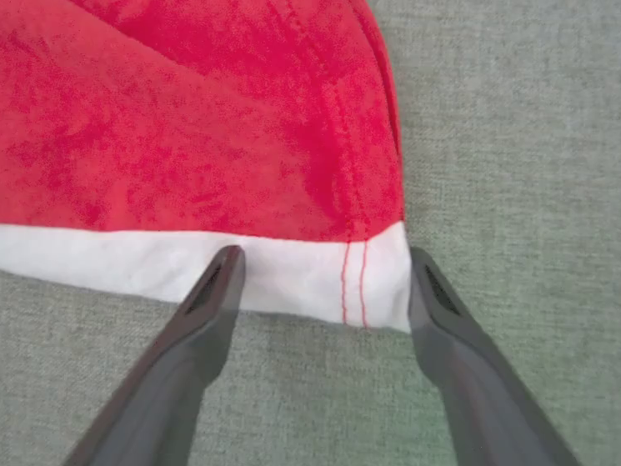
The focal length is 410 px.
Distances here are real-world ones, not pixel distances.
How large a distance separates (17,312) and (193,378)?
7.2 centimetres

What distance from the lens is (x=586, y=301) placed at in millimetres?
103

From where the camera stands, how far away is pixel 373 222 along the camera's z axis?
0.102 metres

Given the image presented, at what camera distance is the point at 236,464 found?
10.7 centimetres

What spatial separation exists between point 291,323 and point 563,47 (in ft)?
0.362

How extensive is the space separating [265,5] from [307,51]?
1.7 centimetres

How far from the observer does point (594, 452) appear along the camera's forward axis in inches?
3.89

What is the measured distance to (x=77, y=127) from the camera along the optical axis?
11.3cm

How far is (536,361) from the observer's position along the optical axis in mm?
102

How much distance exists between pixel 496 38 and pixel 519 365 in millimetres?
91

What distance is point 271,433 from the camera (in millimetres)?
108

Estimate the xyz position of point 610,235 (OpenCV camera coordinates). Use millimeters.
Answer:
(79, 1, 105)

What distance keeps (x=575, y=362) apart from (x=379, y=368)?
49 millimetres

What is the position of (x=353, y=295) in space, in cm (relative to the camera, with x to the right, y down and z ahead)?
(1.0, 1.5, 10.3)

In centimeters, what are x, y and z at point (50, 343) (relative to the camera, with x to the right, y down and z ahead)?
(-7.1, 3.0, 11.5)

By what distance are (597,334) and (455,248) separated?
0.133 ft

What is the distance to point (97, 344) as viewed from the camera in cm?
11.4

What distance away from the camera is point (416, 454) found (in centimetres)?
10.4
